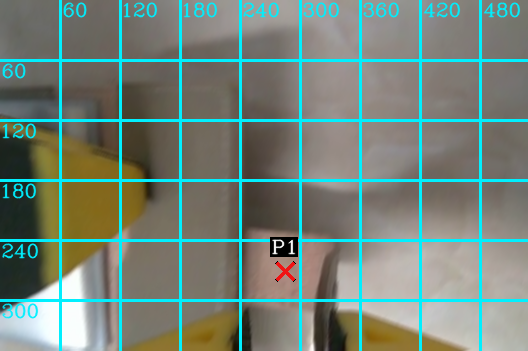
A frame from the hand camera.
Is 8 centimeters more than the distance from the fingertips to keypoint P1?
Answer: Yes
